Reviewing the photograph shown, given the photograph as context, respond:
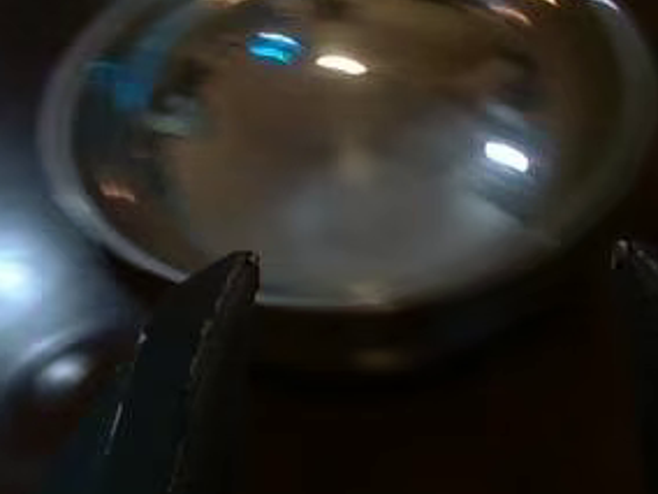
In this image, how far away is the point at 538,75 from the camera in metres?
0.28

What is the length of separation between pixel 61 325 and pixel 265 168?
3.01 inches

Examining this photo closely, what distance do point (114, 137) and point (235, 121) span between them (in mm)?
37

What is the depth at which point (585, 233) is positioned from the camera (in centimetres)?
22.1

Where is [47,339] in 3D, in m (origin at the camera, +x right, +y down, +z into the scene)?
(-0.081, 0.026, 0.277)

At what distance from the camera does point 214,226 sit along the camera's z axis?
0.25 m

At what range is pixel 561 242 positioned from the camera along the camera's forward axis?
0.22m

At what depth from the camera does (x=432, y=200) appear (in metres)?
0.26

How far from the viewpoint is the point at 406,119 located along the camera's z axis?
0.28m

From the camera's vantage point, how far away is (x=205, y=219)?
24.8 centimetres

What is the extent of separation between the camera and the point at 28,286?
0.956ft

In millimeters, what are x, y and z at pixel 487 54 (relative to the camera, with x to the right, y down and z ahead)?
(49, -59, 286)

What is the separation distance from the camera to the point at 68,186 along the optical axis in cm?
23.4

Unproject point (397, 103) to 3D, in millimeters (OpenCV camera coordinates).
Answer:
(21, -44, 287)
